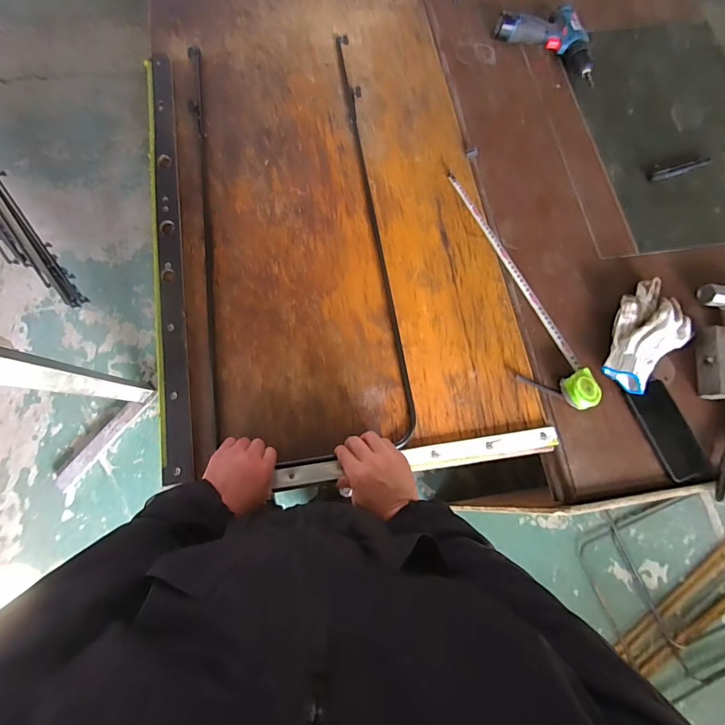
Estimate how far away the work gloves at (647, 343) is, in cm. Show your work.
Opposite edges: (673, 298), (605, 376)
Real size ≈ 18.2 cm
Size in the image = √((673 − 605)² + (376 − 298)²) = 103 px
Focal length ≈ 390 px
Depth = focal length × real size ÷ size in the image = 390 × 18.2 ÷ 103 = 68.9 cm
